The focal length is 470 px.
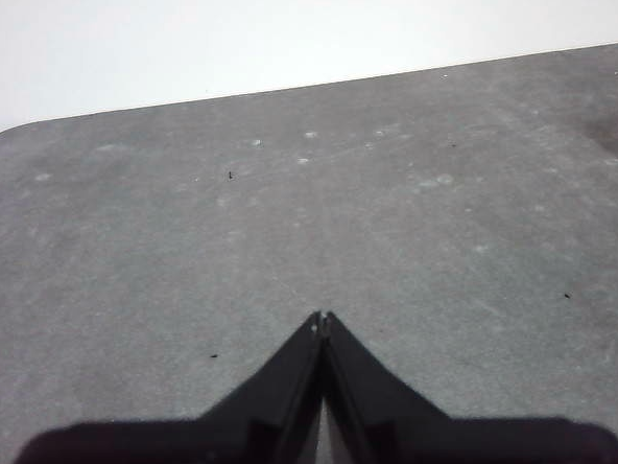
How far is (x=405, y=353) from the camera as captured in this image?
0.266 metres

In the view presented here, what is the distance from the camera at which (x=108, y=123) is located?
0.675 meters

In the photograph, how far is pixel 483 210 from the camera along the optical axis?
380 millimetres

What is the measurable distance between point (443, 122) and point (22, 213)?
1.476ft

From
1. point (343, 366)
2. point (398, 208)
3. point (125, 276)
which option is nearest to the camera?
point (343, 366)

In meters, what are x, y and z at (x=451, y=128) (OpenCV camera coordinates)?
(0.159, -0.116, 0.525)

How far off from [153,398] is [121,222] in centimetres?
21.3

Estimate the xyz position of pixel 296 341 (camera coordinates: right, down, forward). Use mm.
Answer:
(-3, 26, 111)

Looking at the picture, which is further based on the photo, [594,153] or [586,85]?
[586,85]

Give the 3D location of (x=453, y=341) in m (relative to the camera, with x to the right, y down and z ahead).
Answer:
(0.083, 0.062, 0.269)

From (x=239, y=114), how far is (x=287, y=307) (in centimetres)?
40.4

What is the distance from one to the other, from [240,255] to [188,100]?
0.419m

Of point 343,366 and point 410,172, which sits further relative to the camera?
point 410,172

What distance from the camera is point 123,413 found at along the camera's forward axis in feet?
0.841

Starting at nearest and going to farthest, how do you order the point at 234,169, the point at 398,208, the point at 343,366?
the point at 343,366
the point at 398,208
the point at 234,169

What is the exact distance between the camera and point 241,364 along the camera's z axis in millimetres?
274

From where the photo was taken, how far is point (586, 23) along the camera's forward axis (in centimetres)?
70.1

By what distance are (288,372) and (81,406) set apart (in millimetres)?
217

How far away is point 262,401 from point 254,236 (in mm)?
305

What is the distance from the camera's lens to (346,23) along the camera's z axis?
2.193 ft

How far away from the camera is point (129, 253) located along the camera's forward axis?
0.386 m

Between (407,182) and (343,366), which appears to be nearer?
(343,366)

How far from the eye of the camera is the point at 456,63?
2.347 ft
